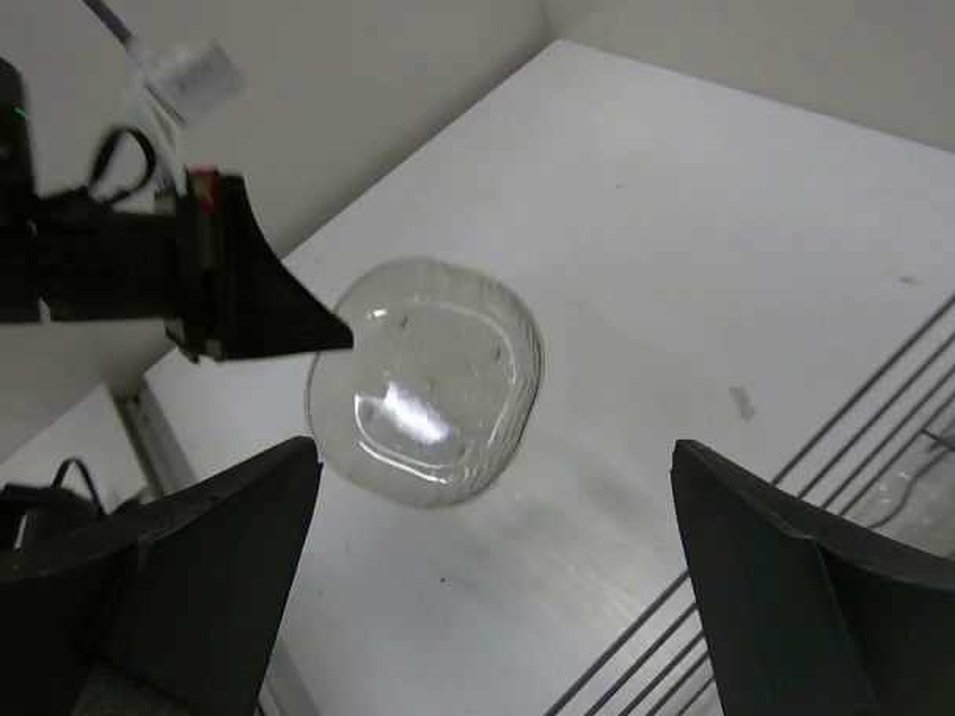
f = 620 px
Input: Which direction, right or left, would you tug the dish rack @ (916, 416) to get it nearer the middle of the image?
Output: left
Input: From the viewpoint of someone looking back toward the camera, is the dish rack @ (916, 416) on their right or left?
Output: left
